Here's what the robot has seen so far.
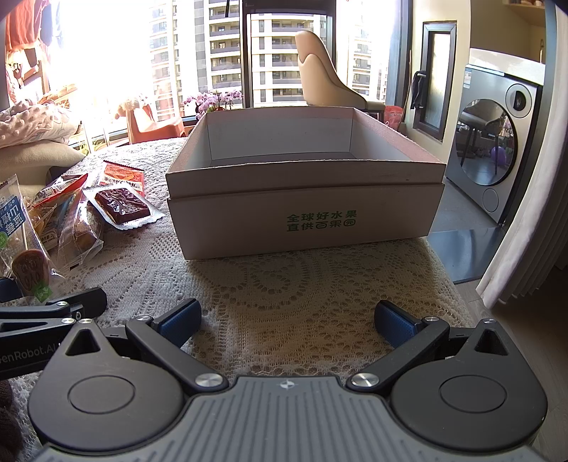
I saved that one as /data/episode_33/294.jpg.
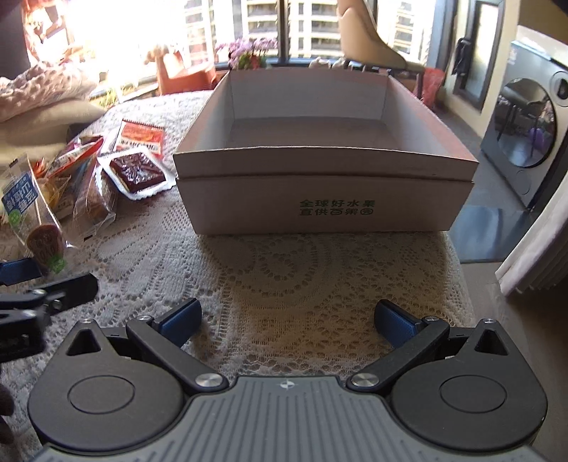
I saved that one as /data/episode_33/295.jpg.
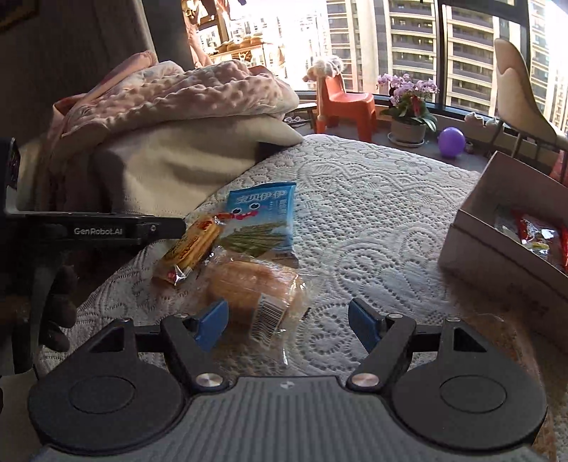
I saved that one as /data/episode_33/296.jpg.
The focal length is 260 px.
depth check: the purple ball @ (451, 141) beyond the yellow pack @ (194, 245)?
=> yes
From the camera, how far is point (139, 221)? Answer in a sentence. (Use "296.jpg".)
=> The camera is separated from point (139, 221) by 6.7 inches.
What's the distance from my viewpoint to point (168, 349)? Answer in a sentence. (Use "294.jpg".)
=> The depth of point (168, 349) is 2.6 inches.
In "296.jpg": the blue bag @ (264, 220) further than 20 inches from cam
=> no
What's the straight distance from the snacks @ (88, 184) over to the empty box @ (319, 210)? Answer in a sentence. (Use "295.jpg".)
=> The vector from the snacks @ (88, 184) to the empty box @ (319, 210) has a length of 8.1 inches.
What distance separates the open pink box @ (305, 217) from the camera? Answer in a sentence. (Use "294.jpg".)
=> The range from the camera to the open pink box @ (305, 217) is 7.0 inches.
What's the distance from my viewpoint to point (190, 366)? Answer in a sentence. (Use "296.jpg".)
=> The range from the camera to point (190, 366) is 2.4 inches.
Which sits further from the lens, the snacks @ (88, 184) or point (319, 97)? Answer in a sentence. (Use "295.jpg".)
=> From the camera's viewpoint, the farther of point (319, 97) and the snacks @ (88, 184) is point (319, 97).
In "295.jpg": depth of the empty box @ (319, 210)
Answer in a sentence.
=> Looking through the camera, the empty box @ (319, 210) is about 6.8 inches away.
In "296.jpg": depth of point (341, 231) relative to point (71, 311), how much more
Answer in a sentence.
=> Taking point (71, 311) as the reference, point (341, 231) is farther away by 5.3 inches.
